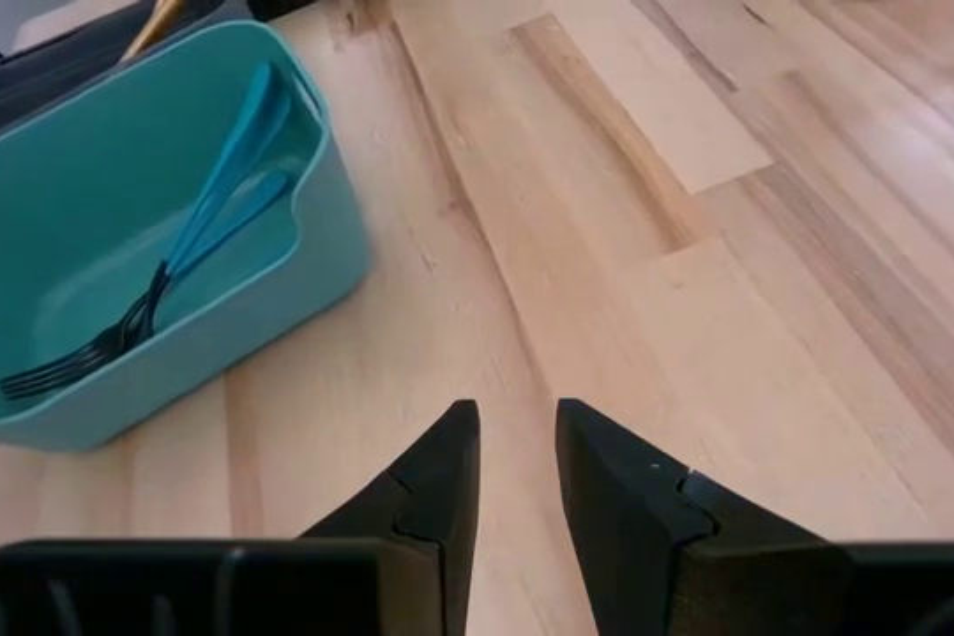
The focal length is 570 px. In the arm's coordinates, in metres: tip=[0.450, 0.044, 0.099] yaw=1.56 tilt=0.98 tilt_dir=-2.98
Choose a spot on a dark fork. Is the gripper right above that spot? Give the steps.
Dark fork: pixel (78, 361)
Spot straight below the gripper: (578, 547)
Offset right in the image ≈ -0.234 m
Offset up in the image ≈ 0.095 m
Image right, in the arm's axes = (cos(yaw), sin(yaw)) = (cos(1.56), sin(1.56)) = (0.011, 1.000)
Image up, in the arm's axes = (-sin(yaw), cos(yaw)) = (-1.000, 0.011)
Move = offset right * image right + offset up * image up = -0.234 * (0.011, 1.000) + 0.095 * (-1.000, 0.011) = (-0.098, -0.233) m
New position = tip + move = (0.450, 0.044) + (-0.098, -0.233) = (0.352, -0.189) m
Length of the move = sqrt((-0.098)^2 + (-0.233)^2) = 0.253 m
Lined up (within 0.02 m)? 0.253 >= 0.02, so no
